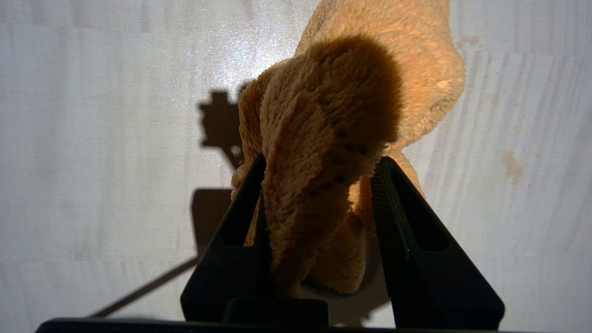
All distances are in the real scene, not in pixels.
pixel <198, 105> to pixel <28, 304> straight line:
15.6 centimeters.
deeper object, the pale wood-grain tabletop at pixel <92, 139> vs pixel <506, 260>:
Pixel <506, 260>.
